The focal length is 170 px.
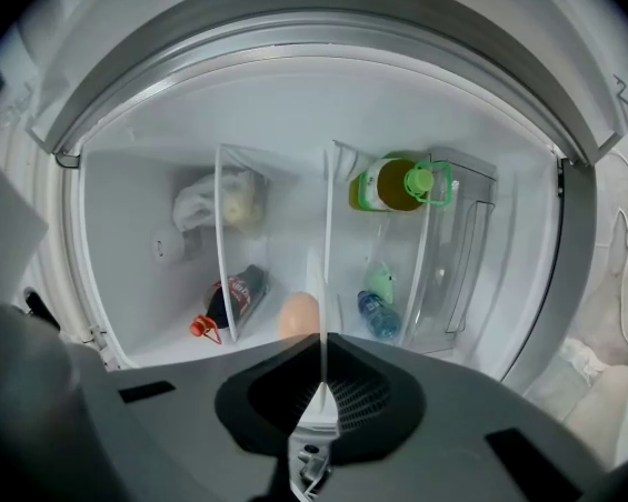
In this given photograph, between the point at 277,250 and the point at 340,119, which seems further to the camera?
the point at 277,250

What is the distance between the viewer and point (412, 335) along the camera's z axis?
28.9 cm

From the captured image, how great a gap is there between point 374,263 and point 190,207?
1.845 ft

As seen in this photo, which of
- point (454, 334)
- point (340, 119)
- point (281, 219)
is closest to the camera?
point (340, 119)

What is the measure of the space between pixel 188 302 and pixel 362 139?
0.612m

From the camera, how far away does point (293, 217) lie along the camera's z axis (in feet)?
1.845

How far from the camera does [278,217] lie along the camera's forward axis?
56.4 cm

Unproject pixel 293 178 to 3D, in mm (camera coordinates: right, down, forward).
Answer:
(-67, -238, 527)

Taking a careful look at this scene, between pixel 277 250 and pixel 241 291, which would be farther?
pixel 277 250

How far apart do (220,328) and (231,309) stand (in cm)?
5.5

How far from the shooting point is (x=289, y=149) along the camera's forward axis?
0.297 meters

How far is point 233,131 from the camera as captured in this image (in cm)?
21.9

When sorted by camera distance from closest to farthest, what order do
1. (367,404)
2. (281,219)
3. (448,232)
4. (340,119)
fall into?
1. (367,404)
2. (340,119)
3. (448,232)
4. (281,219)

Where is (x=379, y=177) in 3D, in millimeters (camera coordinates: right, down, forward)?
(103, -118, 244)

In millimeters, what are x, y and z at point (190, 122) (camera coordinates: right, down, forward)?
(-173, -177, 173)

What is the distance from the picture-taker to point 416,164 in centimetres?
20.3

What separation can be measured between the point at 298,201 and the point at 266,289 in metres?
0.330

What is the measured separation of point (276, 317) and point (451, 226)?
1.551ft

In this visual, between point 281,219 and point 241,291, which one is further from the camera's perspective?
point 281,219

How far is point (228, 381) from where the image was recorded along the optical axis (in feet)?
0.163

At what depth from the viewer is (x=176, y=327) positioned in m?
0.356

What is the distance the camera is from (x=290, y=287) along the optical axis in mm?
613

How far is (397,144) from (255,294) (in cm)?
51.2
